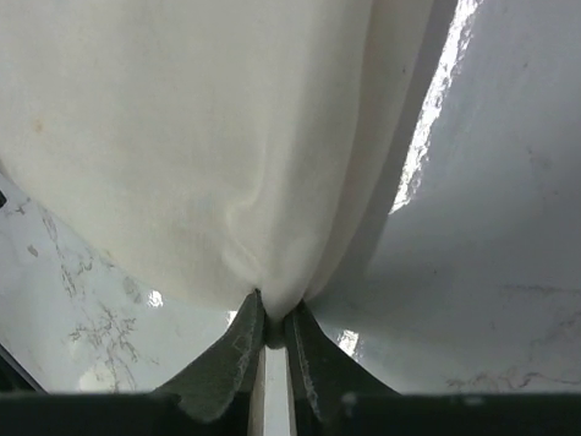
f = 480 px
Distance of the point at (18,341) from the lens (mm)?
Somewhere near 340 millimeters.
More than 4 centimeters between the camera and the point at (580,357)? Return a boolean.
True
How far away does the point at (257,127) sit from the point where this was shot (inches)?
5.4 inches.
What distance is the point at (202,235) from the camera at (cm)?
Roughly 16.5 centimeters.
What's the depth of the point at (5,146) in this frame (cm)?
Estimated at 20.0 centimeters.
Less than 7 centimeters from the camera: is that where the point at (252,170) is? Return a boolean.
False
